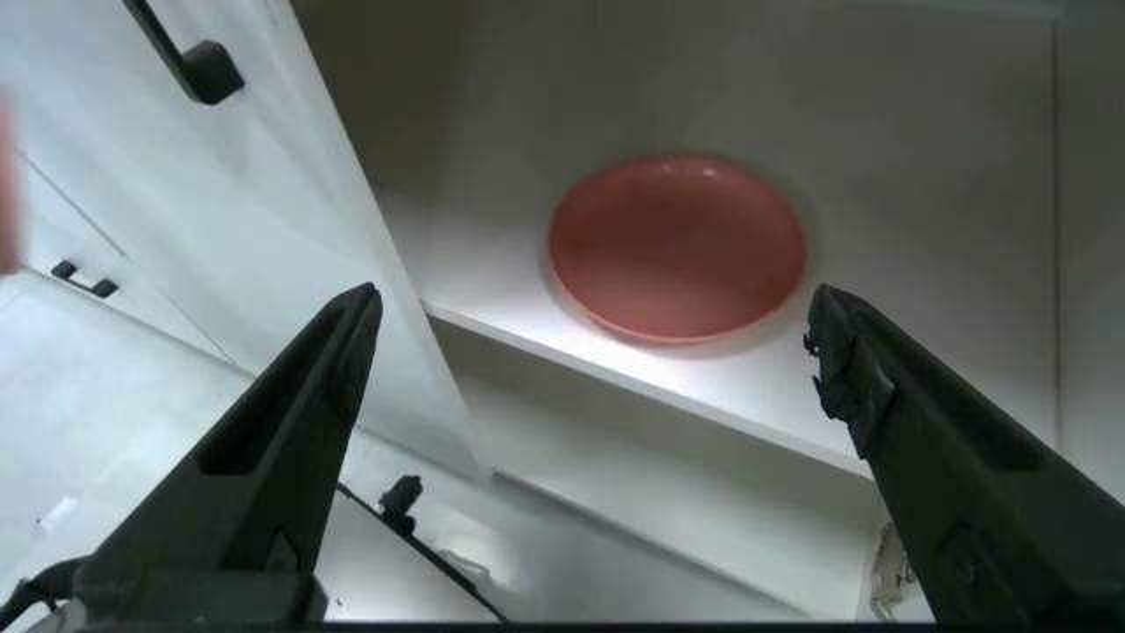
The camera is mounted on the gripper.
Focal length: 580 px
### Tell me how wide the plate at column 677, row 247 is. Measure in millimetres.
162 mm

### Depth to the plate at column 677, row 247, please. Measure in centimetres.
37.9 cm

